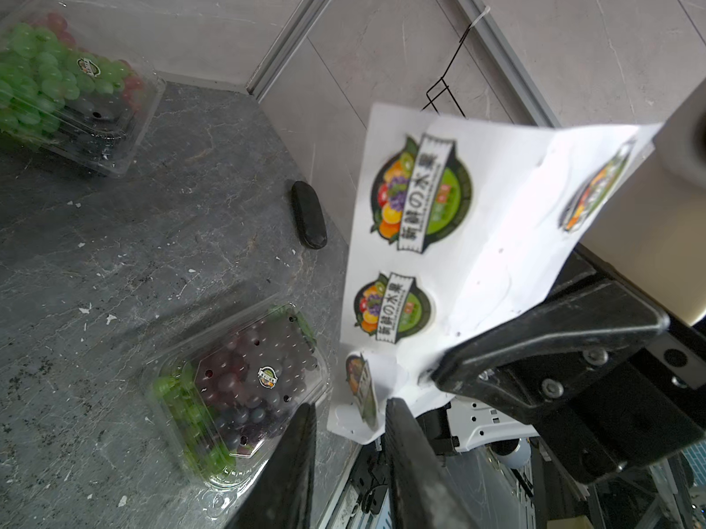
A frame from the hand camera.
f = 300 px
Input: Am I right that point x=272, y=25 is closer to the camera than point x=10, y=101, or not? (yes/no)
Output: no
Input: I'd like to know which is nearer the camera: point x=530, y=312 or point x=224, y=67.
Output: point x=530, y=312
Input: Where along the depth axis is point x=61, y=502, counting from the camera?
Output: 25.8 centimetres
Input: In terms of depth, which comes first from the camera: point x=532, y=319 or point x=267, y=27?
Output: point x=532, y=319
Input: Measure how far point x=530, y=312 and point x=272, y=25 are from each other.
Output: 78.9 centimetres
